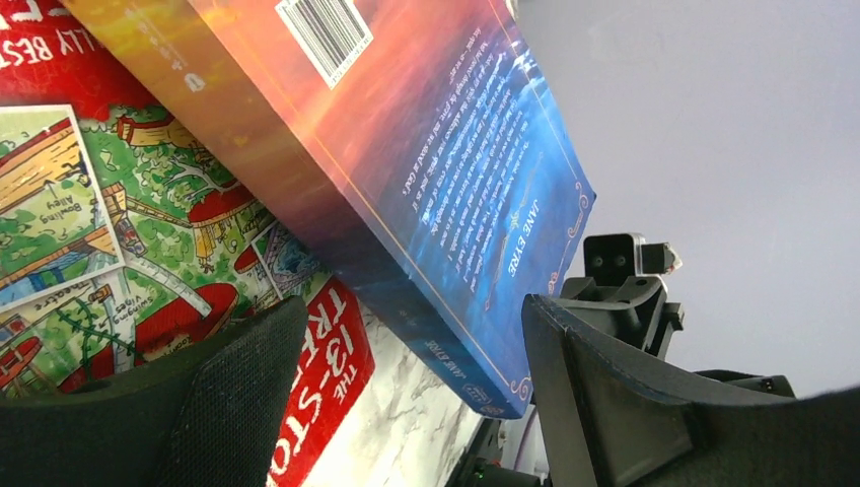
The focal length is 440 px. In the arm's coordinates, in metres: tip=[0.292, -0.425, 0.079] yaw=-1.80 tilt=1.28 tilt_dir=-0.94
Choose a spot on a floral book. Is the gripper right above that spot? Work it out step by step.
Floral book: at (150, 256)
Going straight down, the gripper lands at: (412, 304)
Error right in the image ≈ -0.058 m
Error up in the image ≈ 0.018 m
Image right, in the arm's axes = (cos(yaw), sin(yaw)) = (cos(-1.80), sin(-1.80)) = (-0.227, -0.974)
Image up, in the arm's axes = (-sin(yaw), cos(yaw)) = (0.974, -0.227)
Move = error right × image right + error up × image up = -0.058 × (-0.227, -0.974) + 0.018 × (0.974, -0.227) = (0.031, 0.052) m
New position = tip + move = (0.292, -0.425) + (0.031, 0.052) = (0.323, -0.373) m
Length of the move = √(0.031² + 0.052²) = 0.061 m
Lined up (within 0.02 m)? 0.061 ≥ 0.02, so no
